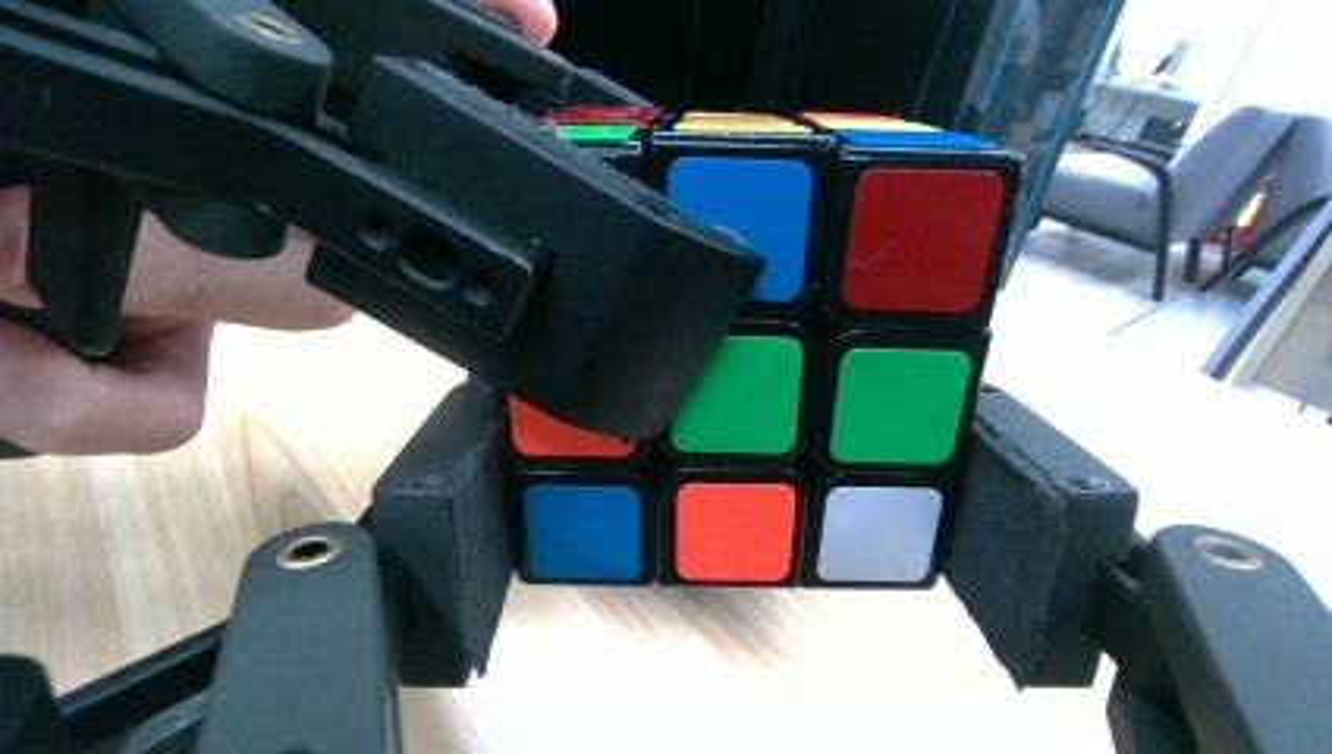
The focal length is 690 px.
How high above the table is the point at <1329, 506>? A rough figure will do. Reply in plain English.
Measured up from the table, the point at <1329, 506> is at 0 cm.
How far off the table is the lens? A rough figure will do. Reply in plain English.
The lens's height over the table is 16 cm.
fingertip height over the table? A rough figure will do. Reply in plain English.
The fingertips are 10 cm off the table.
